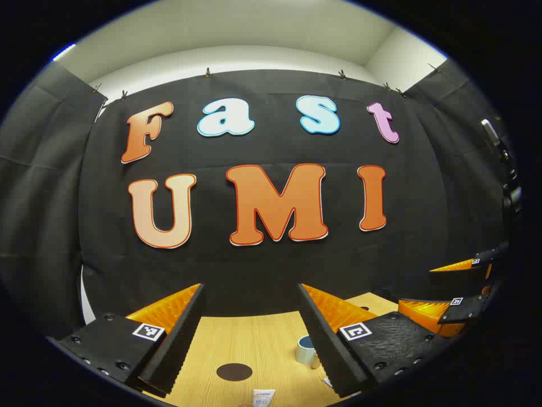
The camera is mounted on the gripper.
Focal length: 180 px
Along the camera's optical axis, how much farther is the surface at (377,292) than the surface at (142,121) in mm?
That's about 141 millimetres.
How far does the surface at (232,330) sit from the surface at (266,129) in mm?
About 1077 millimetres, straight-line.
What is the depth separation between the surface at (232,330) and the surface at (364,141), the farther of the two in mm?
Close to 288 millimetres.
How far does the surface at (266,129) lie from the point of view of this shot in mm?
Roughly 810 millimetres.
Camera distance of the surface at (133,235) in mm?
About 683 millimetres.
